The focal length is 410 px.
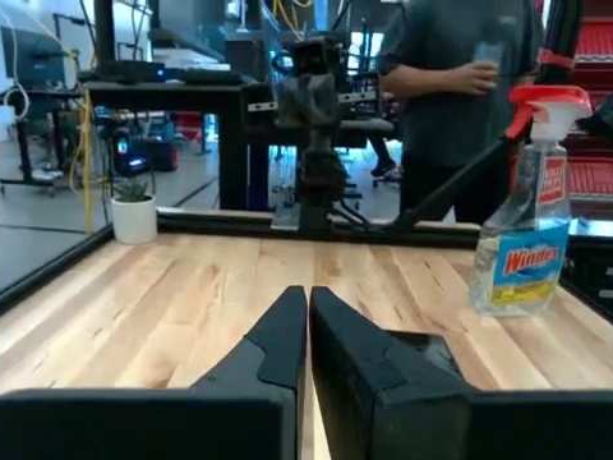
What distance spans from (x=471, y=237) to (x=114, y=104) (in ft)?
2.965

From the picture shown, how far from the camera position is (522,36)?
1.099 m

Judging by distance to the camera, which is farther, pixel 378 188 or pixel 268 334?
pixel 378 188

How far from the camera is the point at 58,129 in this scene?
408.5 cm

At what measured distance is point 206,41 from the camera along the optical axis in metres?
1.264

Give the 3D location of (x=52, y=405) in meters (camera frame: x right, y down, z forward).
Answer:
(-0.021, 0.015, 0.032)

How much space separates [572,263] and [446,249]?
21.9 cm

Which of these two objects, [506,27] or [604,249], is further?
[506,27]

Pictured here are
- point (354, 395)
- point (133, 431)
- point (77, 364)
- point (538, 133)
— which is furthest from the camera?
point (538, 133)

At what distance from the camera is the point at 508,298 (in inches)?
20.51

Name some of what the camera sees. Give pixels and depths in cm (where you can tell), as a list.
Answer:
- red trigger (520, 119)
- person (460, 78): 107.5 cm

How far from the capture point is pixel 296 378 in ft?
0.199

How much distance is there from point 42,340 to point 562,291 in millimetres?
671

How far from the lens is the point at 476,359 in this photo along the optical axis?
0.436m

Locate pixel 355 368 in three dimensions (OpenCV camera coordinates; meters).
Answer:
(0.008, 0.022, 0.067)

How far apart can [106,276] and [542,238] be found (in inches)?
22.01

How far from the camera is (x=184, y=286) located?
54.7 centimetres

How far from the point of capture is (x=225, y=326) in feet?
1.509
